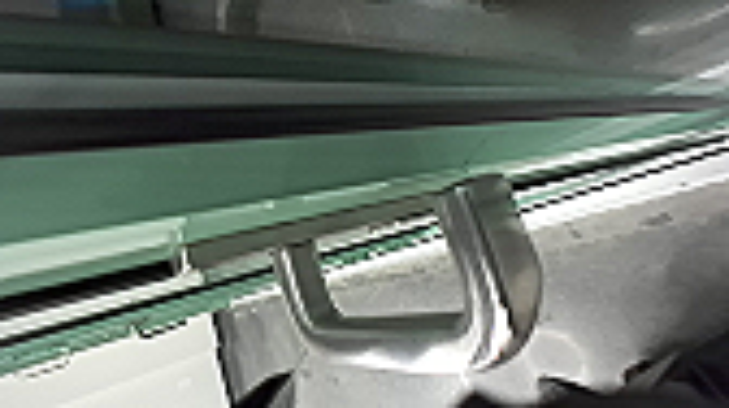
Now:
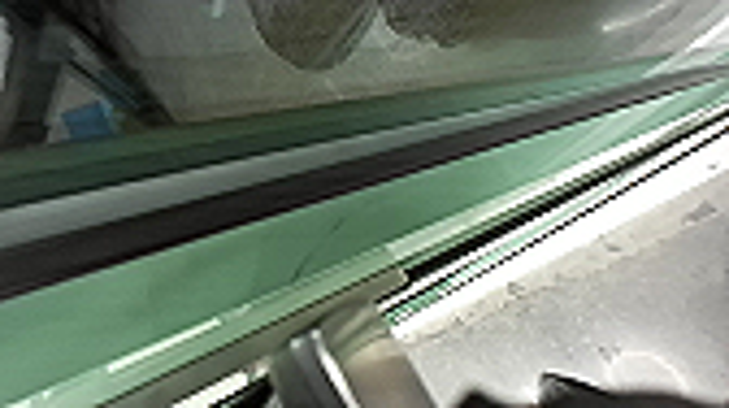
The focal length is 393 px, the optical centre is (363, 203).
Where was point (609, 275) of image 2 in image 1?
[564, 256]
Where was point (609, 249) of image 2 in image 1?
[572, 234]
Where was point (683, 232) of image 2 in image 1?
[638, 233]
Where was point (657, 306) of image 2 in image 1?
[595, 288]
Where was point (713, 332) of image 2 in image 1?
[633, 317]
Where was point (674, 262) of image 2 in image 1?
[622, 256]
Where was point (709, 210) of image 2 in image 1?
[666, 219]
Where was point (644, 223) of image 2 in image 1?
[609, 218]
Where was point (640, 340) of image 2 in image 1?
[572, 314]
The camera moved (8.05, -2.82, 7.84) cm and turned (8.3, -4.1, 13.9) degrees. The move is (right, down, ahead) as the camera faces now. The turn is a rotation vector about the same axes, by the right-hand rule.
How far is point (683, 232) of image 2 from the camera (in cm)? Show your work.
Same point in image 1: (638, 233)
Lens distortion: small
With the camera's turn undone = (638, 233) rotated by (-8.3, 4.1, -13.9) degrees = (691, 218)
Parallax in y = 218 - 232 = -14 px
Pixels from centre = 218 - 203 = 15 px
Depth = (focal length * move down - pixels from centre * move ahead) / parallax = (393 * (-2.82) - 15 * 7.84) / (-14) = (-1108.26 - 117.6) / (-14) = -1225.86 / (-14) = 87.6 cm
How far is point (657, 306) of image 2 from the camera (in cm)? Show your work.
Same point in image 1: (595, 288)
Lens distortion: small
With the camera's turn undone = (595, 288) rotated by (-8.3, 4.1, -13.9) degrees = (665, 287)
Parallax in y = 287 - 306 = -19 px
Pixels from centre = 287 - 203 = 84 px
Depth = (focal length * move down - pixels from centre * move ahead) / parallax = (393 * (-2.82) - 84 * 7.84) / (-19) = (-1108.26 - 658.56) / (-19) = -1766.82 / (-19) = 93.0 cm
